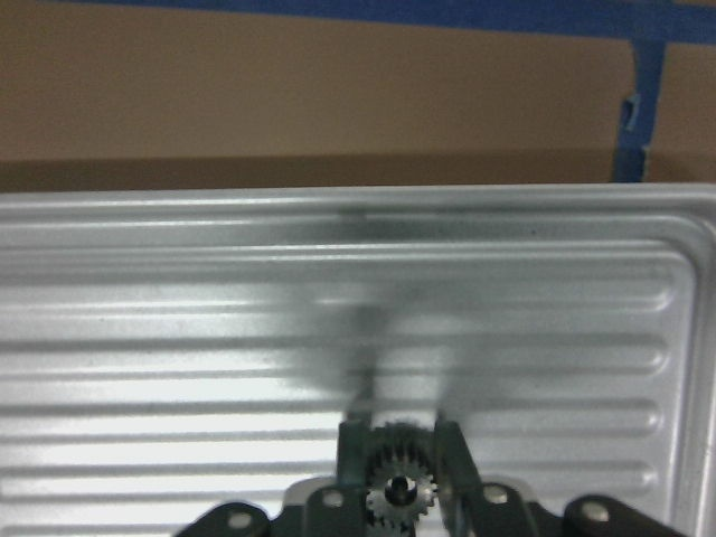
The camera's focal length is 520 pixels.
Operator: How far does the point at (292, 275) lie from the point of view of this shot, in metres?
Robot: Looks like 0.149 m.
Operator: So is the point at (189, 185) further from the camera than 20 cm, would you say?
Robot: Nope
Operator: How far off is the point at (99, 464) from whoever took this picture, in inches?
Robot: About 6.3 in.
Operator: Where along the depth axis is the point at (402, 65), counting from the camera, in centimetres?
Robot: Maybe 14.1 cm.
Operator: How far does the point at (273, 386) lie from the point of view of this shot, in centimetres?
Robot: 15.5 cm, roughly.
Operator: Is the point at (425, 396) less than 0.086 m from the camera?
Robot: Nope
